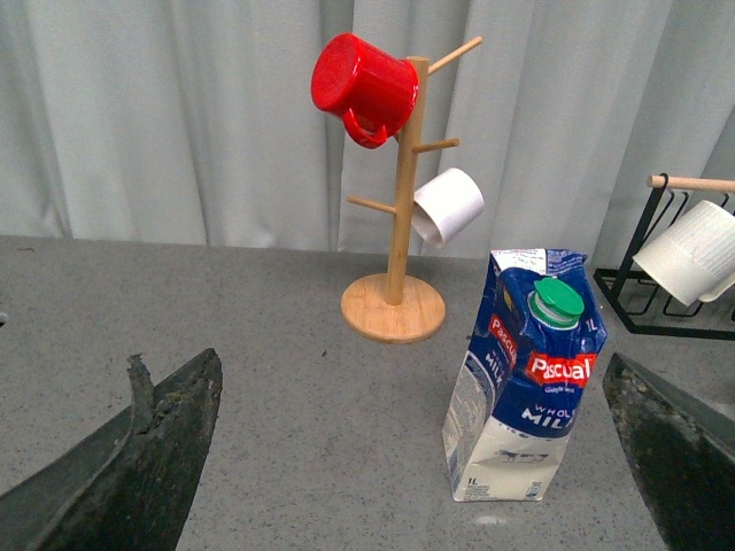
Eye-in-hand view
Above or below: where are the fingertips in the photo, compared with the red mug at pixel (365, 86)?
Below
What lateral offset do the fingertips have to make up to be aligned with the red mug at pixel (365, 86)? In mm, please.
Left: 10mm
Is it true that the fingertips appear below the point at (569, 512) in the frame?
No
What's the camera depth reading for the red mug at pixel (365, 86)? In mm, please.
374mm
